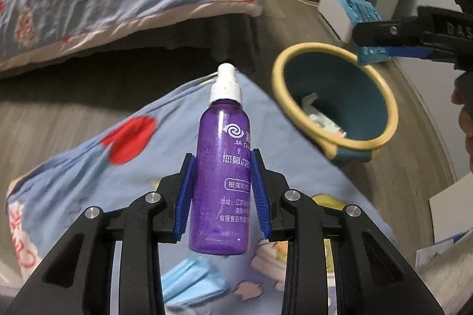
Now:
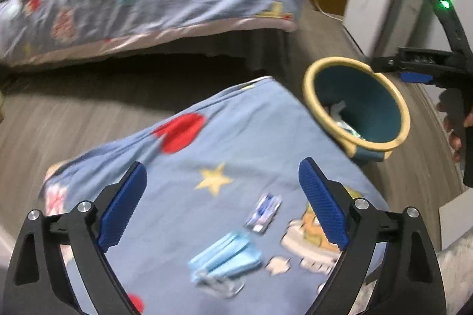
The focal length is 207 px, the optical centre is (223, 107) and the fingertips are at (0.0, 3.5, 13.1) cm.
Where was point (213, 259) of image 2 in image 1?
[171, 288]
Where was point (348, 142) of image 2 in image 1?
[327, 141]
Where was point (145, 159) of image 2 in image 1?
[93, 173]
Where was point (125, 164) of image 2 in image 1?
[74, 179]
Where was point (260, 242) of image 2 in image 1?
[224, 266]
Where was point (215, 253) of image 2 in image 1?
[171, 281]
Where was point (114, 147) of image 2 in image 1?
[65, 159]
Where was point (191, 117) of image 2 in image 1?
[141, 121]
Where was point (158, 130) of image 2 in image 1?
[107, 137]
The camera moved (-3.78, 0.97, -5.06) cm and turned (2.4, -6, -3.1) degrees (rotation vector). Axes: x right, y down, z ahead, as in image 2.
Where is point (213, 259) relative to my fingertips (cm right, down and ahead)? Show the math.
Same point in image 1: (171, 288)
Lens distortion: too large to triangulate
Depth by eye ≈ 19.2 cm
Right of the camera ≈ -1.1 cm
Down from the camera ≈ 17.8 cm
From the fingertips = (right, down, depth) - fingertips = (-1.1, 17.8, 19.2) - (0.0, 3.5, 13.1) = (-1.1, 14.3, 6.1) cm
Would closing now pinch that exact spot? no
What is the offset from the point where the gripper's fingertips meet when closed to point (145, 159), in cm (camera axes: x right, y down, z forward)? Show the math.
Same point in image 1: (93, 173)
Lens distortion: too large to triangulate
Depth by eye ≈ 30.2 cm
Right of the camera ≈ -12.3 cm
Down from the camera ≈ 8.3 cm
From the fingertips = (right, down, depth) - fingertips = (-12.3, 8.3, 30.2) - (0.0, 3.5, 13.1) = (-12.3, 4.8, 17.1) cm
Would closing now pinch that exact spot? no
